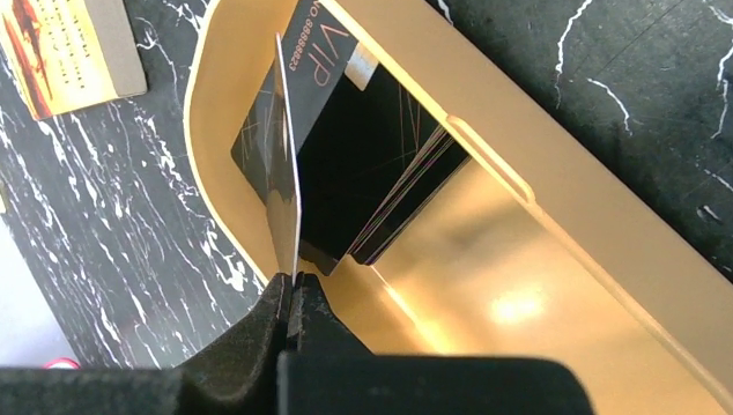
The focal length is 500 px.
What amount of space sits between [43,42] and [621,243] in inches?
13.70

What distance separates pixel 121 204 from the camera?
36.7 cm

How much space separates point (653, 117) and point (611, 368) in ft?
0.243

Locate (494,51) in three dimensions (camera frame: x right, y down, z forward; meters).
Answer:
(0.035, -0.043, 0.144)

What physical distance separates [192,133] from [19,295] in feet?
2.399

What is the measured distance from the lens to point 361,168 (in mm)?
157

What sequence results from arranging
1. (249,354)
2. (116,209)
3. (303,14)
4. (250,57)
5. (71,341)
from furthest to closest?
(71,341)
(116,209)
(250,57)
(303,14)
(249,354)

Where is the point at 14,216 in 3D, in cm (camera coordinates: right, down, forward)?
(-48.4, 1.2, 64.2)

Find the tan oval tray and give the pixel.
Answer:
[569, 198]

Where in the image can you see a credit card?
(286, 163)

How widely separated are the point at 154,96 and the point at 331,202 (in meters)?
0.166

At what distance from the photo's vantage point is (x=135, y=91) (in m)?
0.272

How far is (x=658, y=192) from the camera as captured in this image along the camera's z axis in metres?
0.130

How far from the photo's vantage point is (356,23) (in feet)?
0.380

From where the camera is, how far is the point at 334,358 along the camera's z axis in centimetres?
3.4

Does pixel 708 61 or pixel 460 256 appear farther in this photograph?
pixel 460 256

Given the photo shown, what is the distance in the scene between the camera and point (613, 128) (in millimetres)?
132

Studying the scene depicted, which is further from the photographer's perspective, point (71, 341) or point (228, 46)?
point (71, 341)

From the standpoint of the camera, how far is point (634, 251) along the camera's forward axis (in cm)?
11.0
